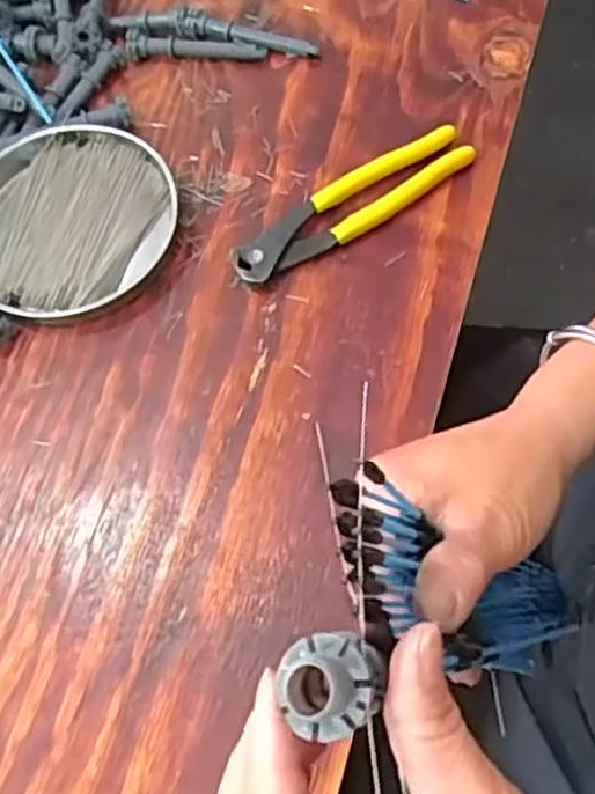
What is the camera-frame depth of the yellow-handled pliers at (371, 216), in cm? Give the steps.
Opposite edges: (238, 277), (457, 141)
Physical size parallel to the image plane ≈ 16.1 cm
Apparent size = √((457 − 238)² + (277 − 141)²) = 258 px
Focal length ≈ 810 px
Depth = focal length × physical size ÷ apparent size = 810 × 16.1 ÷ 258 = 50.5 cm
